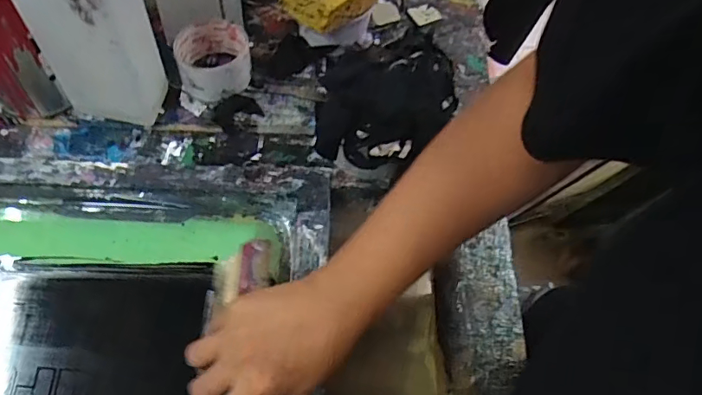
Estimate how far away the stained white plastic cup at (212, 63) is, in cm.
55.5
